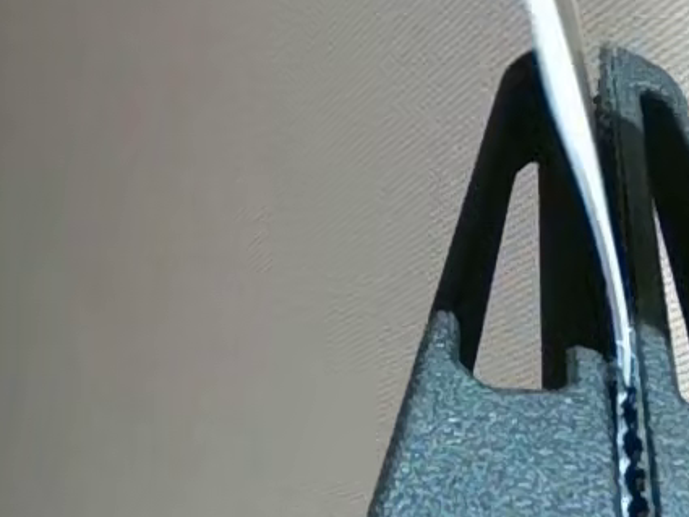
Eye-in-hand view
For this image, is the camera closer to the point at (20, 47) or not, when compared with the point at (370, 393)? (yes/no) no
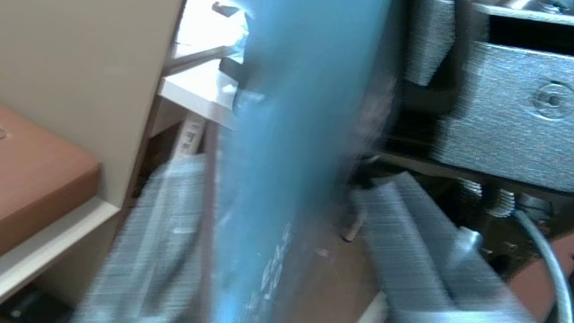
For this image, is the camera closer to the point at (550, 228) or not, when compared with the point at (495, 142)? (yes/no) no
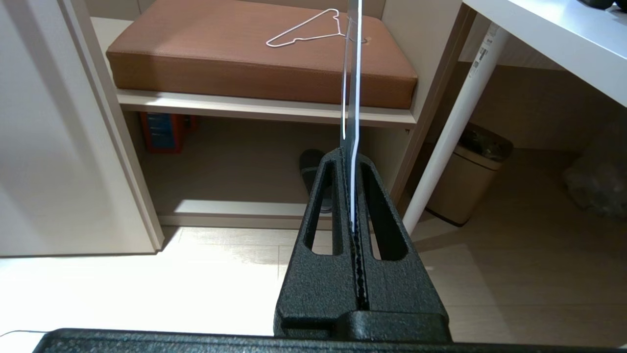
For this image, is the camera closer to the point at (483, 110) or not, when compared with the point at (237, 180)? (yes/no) no
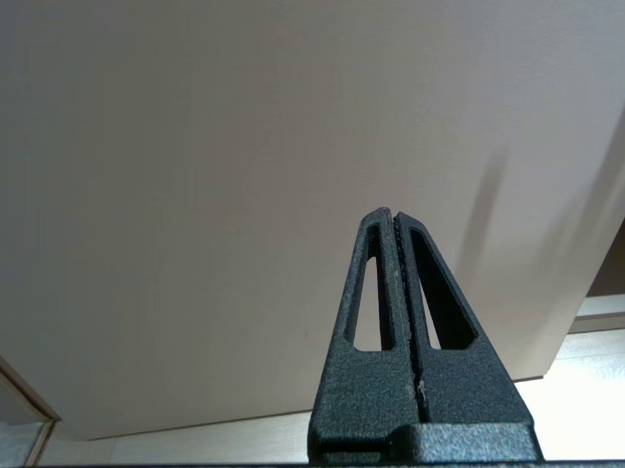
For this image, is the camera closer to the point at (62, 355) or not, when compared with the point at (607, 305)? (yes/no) yes
